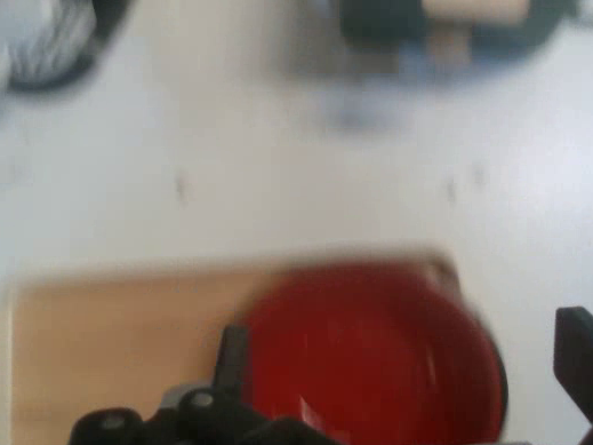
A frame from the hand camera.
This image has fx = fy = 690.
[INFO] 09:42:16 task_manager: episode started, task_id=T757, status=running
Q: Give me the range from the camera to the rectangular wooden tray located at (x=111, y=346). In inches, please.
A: 17.9 in
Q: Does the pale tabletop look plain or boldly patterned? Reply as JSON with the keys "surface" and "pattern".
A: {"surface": "tabletop", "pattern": "plain"}
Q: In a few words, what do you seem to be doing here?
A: Reaching over a bowl on a board
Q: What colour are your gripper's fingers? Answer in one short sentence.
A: Your gripper's fingers are black.
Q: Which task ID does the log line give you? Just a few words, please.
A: Task ID T757
